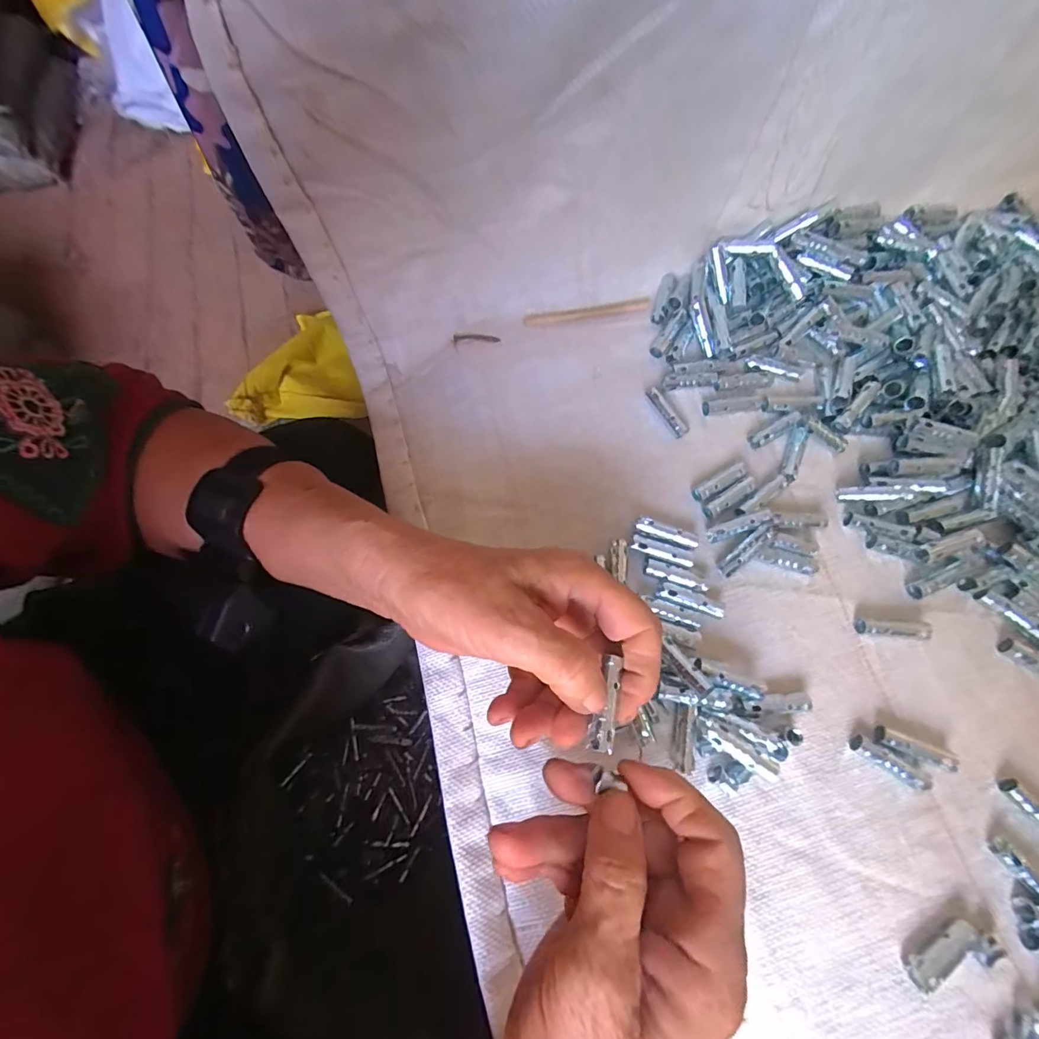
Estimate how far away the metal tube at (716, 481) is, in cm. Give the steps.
Edges: (692, 497), (745, 465)
Actual size ≈ 4.0 cm
Apparent size = √((745 − 692)² + (497 − 465)²) = 62 px
Focal length ≈ 470 px
Depth = focal length × actual size / apparent size = 470 × 4.0 / 62 = 30.3 cm
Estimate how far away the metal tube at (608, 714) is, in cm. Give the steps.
Edges: (612, 654), (599, 754)
Actual size ≈ 4.2 cm
Apparent size = √((612 − 599)² + (754 − 654)²) = 101 px
Depth = focal length × actual size / apparent size = 470 × 4.2 / 101 = 19.5 cm
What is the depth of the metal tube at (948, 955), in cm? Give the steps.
Edges: (911, 981), (976, 928)
Actual size ≈ 4.0 cm
Apparent size = √((976 − 911)² + (981 − 928)²) = 84 px
Depth = focal length × actual size / apparent size = 470 × 4.0 / 84 = 22.4 cm
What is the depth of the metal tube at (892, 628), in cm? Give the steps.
Edges: (853, 625), (932, 631)
Actual size ≈ 4.7 cm
Apparent size = √((932 − 853)² + (631 − 625)²) = 79 px
Depth = focal length × actual size / apparent size = 470 × 4.7 / 79 = 28.0 cm
